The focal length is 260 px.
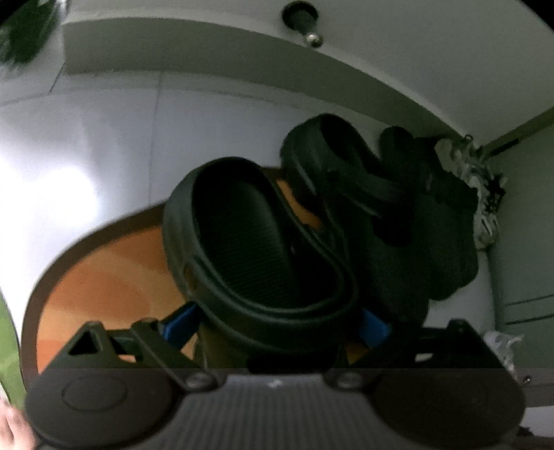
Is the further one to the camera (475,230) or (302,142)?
(475,230)

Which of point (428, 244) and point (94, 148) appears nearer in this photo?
point (94, 148)

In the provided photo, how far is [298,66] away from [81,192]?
289 mm

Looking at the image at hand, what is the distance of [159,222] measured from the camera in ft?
0.67

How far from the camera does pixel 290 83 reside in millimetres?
301

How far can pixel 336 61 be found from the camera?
26.8 cm

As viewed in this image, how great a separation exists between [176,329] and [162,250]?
11.9cm

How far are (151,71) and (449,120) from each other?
0.55 metres

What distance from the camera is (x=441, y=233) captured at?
0.29 metres

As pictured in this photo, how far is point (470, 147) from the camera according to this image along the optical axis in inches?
16.28

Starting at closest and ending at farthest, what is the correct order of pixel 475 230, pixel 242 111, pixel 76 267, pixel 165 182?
pixel 76 267 → pixel 165 182 → pixel 242 111 → pixel 475 230

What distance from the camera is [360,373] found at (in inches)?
2.42

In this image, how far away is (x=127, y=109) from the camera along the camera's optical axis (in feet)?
0.69

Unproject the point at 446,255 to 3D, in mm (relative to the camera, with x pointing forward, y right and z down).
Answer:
(298, 232, 16)

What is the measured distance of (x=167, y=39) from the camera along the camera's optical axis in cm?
19.4

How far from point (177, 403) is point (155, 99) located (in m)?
0.29

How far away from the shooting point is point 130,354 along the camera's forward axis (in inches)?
3.19

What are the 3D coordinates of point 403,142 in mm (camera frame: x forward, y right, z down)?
(355, 203, -164)

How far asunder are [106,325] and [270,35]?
0.33 m

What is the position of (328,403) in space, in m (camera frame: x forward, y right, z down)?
(0.050, 0.012, 0.037)

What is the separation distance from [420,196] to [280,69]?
243 mm

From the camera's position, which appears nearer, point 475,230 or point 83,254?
point 83,254

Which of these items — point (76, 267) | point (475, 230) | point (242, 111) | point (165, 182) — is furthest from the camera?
point (475, 230)
